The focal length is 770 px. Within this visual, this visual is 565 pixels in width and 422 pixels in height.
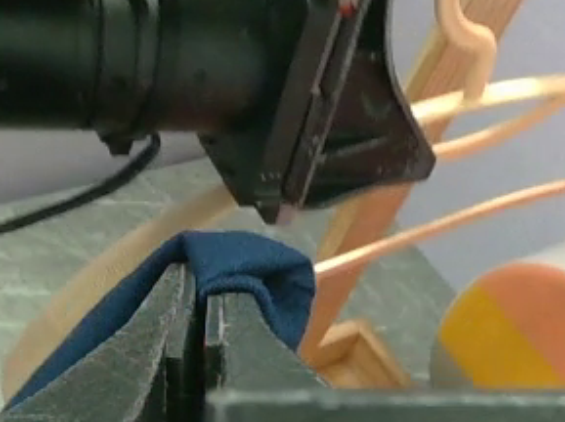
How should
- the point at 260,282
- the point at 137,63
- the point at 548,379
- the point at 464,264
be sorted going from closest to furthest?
the point at 260,282 → the point at 137,63 → the point at 548,379 → the point at 464,264

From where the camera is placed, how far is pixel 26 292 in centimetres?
72.9

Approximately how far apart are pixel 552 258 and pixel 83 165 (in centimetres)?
50.5

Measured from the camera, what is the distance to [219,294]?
0.126 meters

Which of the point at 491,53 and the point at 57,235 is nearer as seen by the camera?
the point at 491,53

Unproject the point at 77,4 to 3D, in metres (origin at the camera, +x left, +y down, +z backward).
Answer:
(0.058, -0.058, -0.211)

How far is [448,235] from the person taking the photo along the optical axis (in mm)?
901

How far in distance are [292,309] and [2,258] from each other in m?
0.662

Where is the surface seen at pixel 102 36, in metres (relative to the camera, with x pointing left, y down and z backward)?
(0.051, -0.050, -0.214)

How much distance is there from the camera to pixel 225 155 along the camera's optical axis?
0.265 metres

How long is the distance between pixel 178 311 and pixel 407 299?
0.779 metres

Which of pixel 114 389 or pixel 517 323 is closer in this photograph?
pixel 114 389

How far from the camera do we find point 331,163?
11.11 inches

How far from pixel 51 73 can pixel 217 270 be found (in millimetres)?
106

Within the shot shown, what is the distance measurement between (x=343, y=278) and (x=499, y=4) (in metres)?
0.247

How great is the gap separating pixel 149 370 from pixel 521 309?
0.583m

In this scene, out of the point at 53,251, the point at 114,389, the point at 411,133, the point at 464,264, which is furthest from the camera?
the point at 464,264

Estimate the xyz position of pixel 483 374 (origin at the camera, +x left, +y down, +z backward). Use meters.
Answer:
(-0.173, 0.141, -0.678)

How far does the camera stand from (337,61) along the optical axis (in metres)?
0.241

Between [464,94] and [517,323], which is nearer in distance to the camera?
[464,94]

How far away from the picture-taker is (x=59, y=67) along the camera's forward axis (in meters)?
0.211

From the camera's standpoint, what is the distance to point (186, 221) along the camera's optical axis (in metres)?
0.301

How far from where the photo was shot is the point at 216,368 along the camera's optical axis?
0.094 m
